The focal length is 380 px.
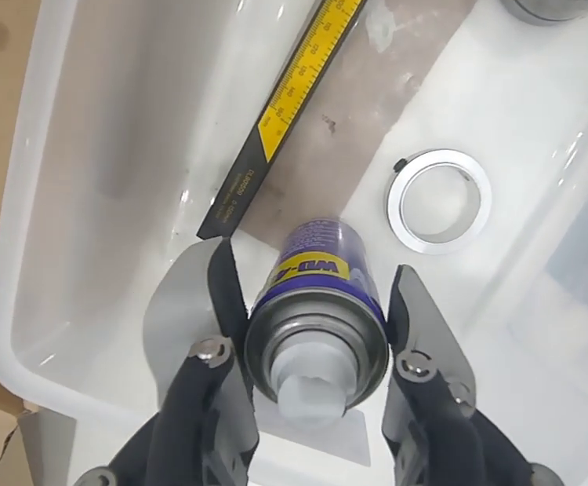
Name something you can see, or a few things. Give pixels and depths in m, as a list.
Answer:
- spray can (319, 310): 0.106 m
- bin (78, 155): 0.113 m

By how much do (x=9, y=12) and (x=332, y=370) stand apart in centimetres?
22.1

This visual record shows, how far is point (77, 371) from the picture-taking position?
0.12m

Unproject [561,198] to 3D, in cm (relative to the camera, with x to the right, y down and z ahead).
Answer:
(13.3, -2.3, 17.9)

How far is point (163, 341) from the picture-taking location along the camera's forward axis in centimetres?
10.7

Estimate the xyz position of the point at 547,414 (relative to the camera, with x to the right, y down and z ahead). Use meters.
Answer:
(0.154, 0.104, 0.210)

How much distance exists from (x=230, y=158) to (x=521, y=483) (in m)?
0.17

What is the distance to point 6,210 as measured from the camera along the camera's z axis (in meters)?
0.10

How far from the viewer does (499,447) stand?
0.243 ft

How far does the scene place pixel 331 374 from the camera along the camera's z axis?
0.316 feet

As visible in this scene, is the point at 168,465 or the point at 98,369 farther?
the point at 98,369

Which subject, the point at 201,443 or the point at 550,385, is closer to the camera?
the point at 201,443

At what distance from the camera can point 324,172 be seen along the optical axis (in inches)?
7.36

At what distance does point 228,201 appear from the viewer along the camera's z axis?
0.609ft

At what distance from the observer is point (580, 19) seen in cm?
15.9

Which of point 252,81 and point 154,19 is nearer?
point 154,19

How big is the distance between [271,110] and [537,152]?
12.8cm

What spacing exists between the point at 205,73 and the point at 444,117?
0.367 feet
